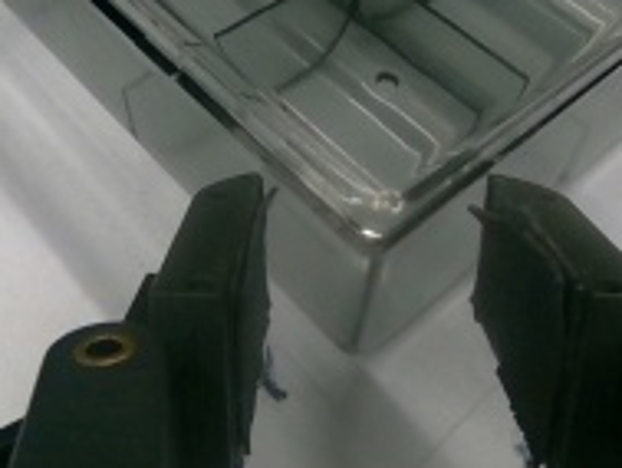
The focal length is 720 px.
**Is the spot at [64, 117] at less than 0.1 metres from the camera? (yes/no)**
No

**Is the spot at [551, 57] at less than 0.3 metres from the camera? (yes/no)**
Yes

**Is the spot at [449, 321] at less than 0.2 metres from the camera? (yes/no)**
Yes

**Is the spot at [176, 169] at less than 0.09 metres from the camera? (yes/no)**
No

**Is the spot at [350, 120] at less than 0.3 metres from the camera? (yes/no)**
Yes

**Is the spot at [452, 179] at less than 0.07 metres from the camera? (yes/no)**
No

